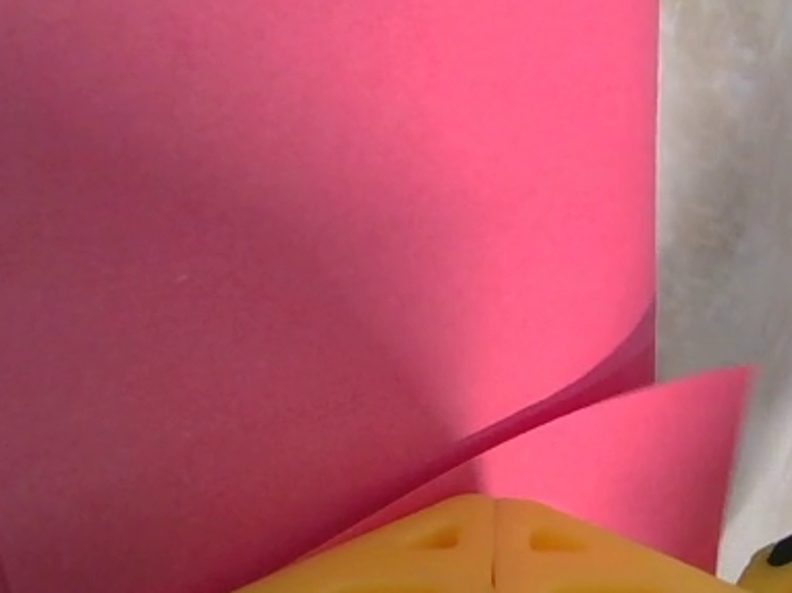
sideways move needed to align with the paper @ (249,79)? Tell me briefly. Should be 2.1 centimeters left.
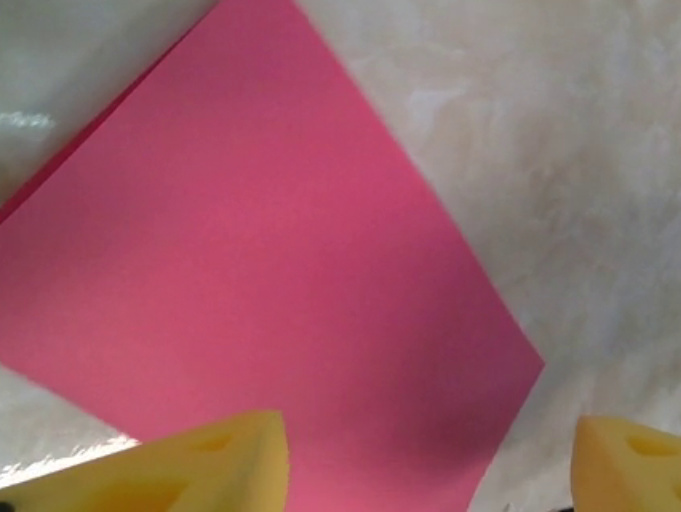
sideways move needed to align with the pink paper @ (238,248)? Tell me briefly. Should be 4.7 centimeters left.
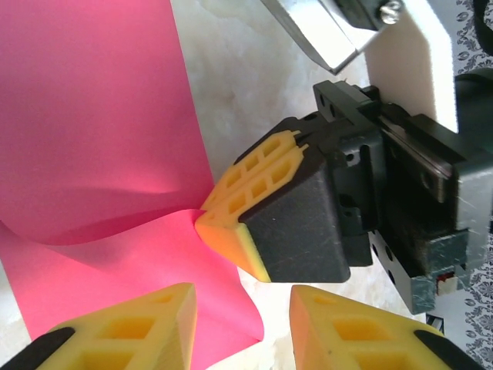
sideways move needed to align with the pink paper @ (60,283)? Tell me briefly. Should be 7.1 centimeters left.
